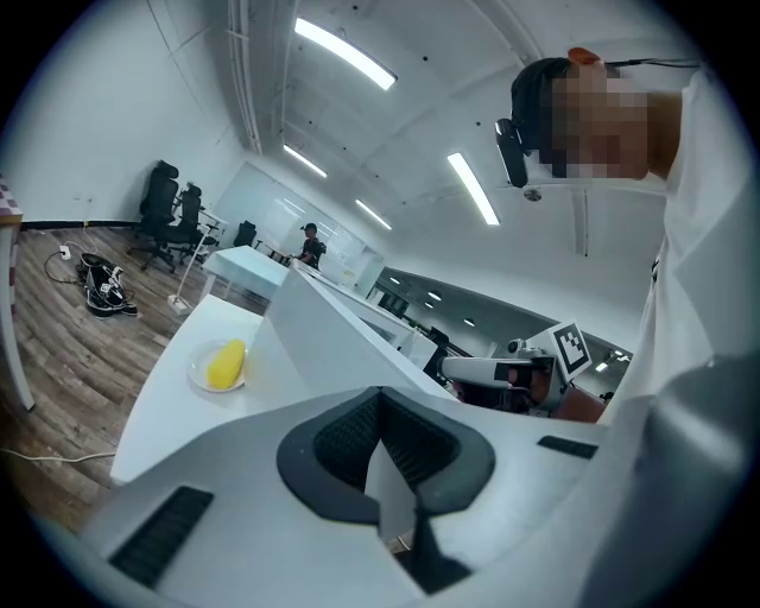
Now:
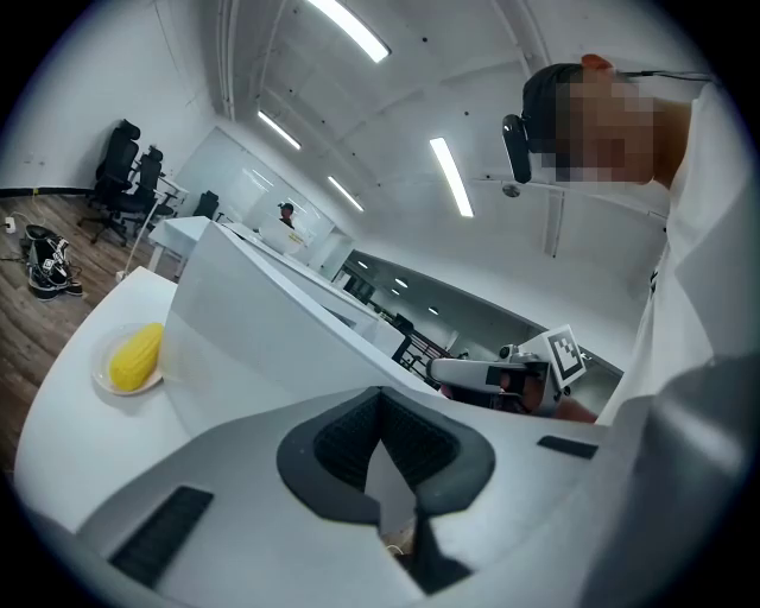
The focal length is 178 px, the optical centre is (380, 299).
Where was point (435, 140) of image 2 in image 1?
[452, 154]
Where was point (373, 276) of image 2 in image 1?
[406, 291]
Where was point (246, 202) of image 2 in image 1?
[281, 229]
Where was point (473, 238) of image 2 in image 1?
[501, 245]
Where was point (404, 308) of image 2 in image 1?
[438, 321]
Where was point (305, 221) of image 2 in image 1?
[338, 243]
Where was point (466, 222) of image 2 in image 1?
[492, 230]
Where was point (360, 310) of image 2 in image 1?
[395, 323]
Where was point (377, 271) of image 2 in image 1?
[409, 286]
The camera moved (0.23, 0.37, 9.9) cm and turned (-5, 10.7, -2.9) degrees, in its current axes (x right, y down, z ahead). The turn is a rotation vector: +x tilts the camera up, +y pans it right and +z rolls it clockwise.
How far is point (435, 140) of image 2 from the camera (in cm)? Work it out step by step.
Match in image 1: (452, 154)
Lens distortion: too large to triangulate
Depth: about 152.7 cm
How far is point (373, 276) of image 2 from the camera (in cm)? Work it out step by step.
Match in image 1: (406, 291)
Lens distortion: small
With the camera's turn undone = (406, 291) rotated by (5, -10.7, 2.9) degrees = (373, 276)
Shift in x = 373 - 373 = 0 px, too small to triangulate
Depth: about 584.9 cm
